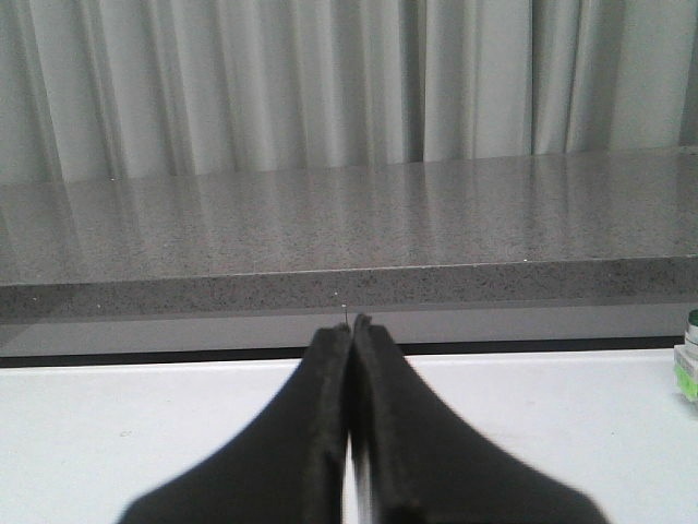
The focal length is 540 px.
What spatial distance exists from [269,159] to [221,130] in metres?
0.12

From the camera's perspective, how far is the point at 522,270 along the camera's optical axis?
49.5 cm

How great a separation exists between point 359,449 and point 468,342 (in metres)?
0.44

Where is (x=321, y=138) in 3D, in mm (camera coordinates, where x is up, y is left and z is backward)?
(209, 58, -1107)

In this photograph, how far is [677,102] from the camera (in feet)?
3.49

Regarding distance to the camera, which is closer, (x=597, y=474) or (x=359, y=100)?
(x=597, y=474)

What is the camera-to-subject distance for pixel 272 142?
109.9 centimetres

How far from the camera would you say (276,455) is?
0.07m

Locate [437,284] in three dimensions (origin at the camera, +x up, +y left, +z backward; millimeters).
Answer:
(-42, -83, -505)

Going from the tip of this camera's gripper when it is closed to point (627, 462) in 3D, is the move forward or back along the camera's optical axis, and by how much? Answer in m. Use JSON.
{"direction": "forward", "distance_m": 0.259}

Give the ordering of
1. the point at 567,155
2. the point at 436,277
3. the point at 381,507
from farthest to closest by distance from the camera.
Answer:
the point at 567,155 > the point at 436,277 > the point at 381,507

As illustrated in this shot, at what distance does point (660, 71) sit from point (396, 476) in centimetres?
121.2

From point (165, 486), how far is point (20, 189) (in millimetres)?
1209

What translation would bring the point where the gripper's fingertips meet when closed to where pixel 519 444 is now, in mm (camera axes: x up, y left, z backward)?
(-118, -126, -283)

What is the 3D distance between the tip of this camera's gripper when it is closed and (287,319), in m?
0.42

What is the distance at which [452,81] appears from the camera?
41.93 inches

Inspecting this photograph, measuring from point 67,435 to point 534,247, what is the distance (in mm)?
447

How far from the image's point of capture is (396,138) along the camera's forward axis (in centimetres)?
108.8

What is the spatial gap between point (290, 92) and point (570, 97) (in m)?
0.55

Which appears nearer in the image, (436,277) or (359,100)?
(436,277)

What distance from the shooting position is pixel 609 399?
1.461 feet

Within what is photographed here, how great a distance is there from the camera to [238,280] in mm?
515

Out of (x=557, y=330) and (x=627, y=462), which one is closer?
(x=627, y=462)

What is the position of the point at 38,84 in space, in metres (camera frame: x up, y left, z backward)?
(0.312, 0.627, -1.095)

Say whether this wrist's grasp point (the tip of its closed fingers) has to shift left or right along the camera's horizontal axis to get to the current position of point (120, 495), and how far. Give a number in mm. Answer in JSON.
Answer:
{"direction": "left", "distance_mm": 157}

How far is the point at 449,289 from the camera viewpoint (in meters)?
0.51

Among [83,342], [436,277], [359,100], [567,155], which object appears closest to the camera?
[436,277]
